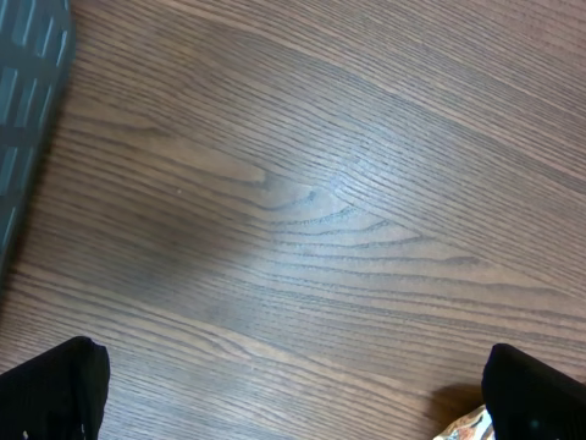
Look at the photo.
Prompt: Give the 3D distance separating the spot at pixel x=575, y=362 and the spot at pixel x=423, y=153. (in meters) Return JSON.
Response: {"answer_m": 0.239}

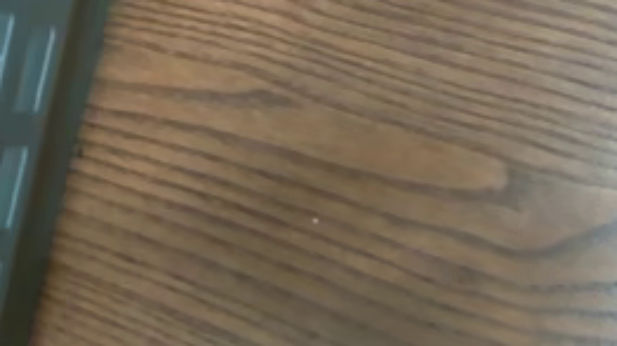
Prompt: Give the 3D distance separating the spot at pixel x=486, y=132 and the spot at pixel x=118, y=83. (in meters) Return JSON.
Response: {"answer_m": 0.128}

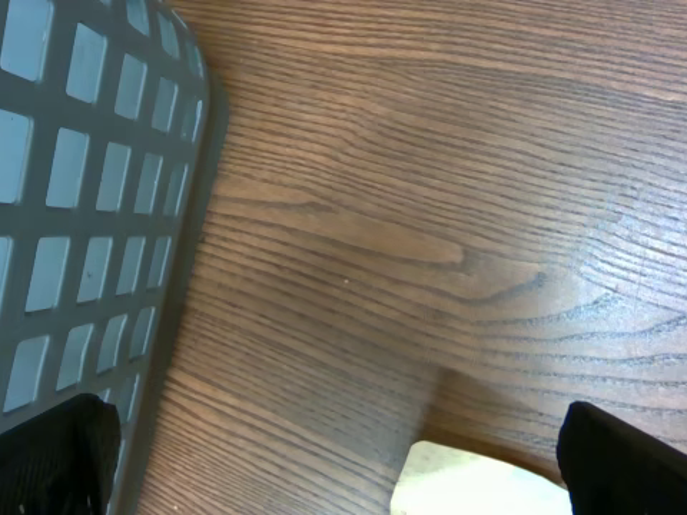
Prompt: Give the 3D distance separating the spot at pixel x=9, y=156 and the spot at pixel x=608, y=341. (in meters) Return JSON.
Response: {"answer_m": 0.244}

